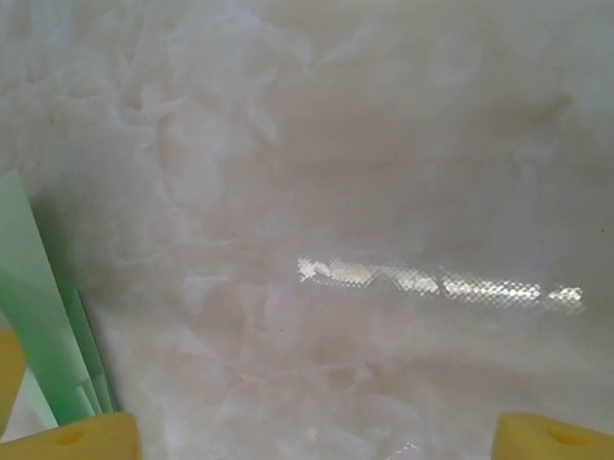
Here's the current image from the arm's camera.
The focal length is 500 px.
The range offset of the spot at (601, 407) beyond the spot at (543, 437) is 3.8 cm.
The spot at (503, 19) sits 13.1 cm from the camera.
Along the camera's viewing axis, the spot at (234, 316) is 17.0 cm out.
